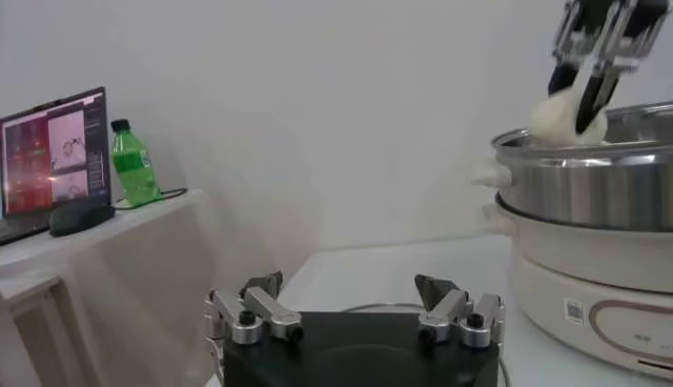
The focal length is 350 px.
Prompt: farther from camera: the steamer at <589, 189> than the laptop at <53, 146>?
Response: no

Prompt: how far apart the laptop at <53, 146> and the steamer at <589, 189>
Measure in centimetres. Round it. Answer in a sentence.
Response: The 3D distance between the laptop at <53, 146> and the steamer at <589, 189> comes to 103 cm.

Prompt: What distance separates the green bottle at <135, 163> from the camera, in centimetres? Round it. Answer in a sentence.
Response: The z-distance from the camera to the green bottle at <135, 163> is 66 cm.

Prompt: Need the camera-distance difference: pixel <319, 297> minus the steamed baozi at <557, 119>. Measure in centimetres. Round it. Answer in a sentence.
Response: Along the depth axis, pixel <319, 297> lies beyond the steamed baozi at <557, 119> by 26 cm.

